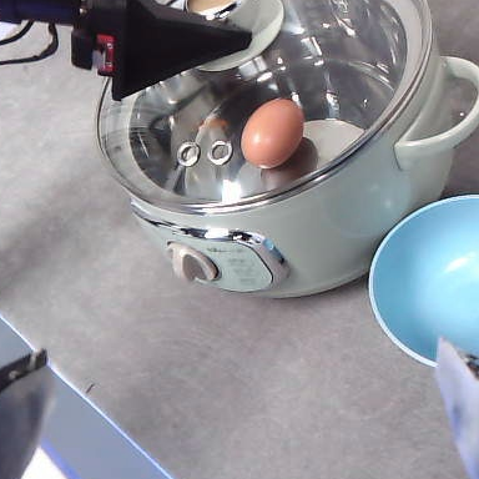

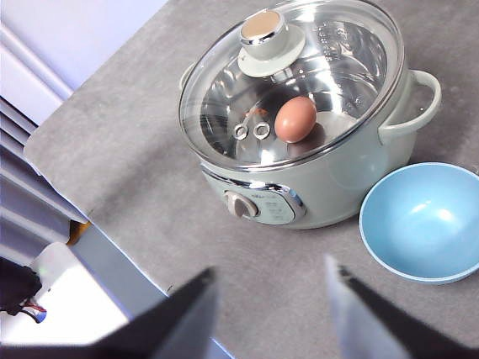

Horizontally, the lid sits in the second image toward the right.
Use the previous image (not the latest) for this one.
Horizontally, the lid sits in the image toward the right.
